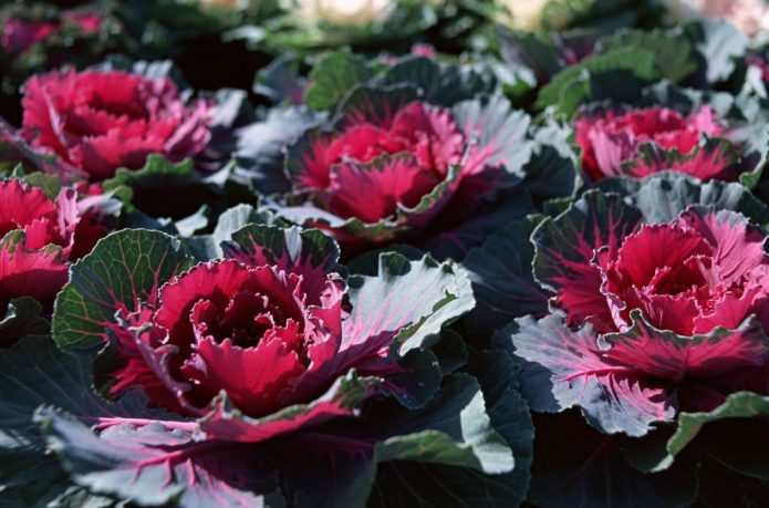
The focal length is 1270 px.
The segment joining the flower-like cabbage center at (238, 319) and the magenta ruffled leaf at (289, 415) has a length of 0.095 meters.
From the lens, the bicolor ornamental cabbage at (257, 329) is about 0.784 meters away.
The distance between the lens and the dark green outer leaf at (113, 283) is 0.805 meters.
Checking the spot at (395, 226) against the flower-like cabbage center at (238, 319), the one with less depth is the flower-like cabbage center at (238, 319).
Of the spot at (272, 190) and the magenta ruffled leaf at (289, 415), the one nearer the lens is the magenta ruffled leaf at (289, 415).
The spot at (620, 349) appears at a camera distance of 0.804 meters.
